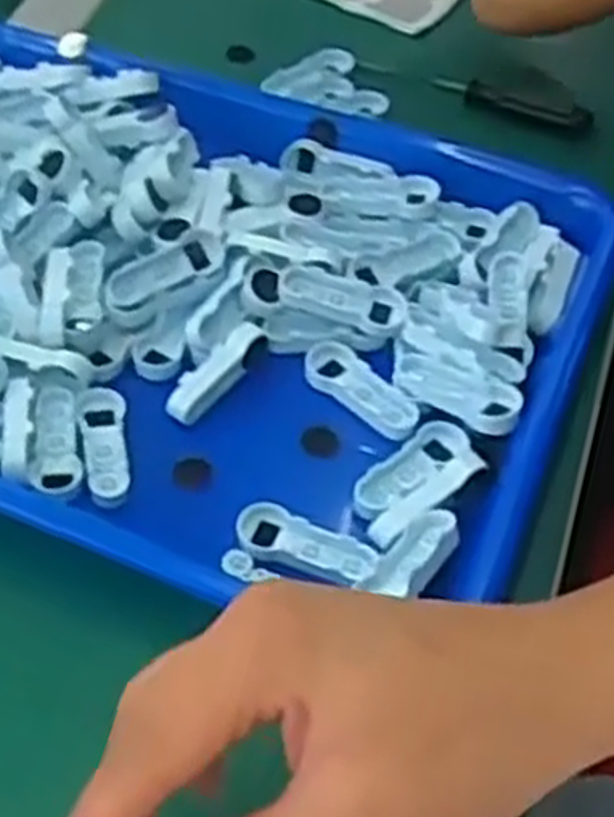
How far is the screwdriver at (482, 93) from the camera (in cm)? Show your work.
Edges: (358, 60), (591, 126)
Physical span across the line of sight ~ 11.8 cm
Span in pixels = sqrt((591 - 358)**2 + (126 - 60)**2) = 242 px
Focal length ~ 1120 px
Distance from the camera = focal length * physical span / span in pixels = 1120 * 11.8 / 242 = 54.6 cm
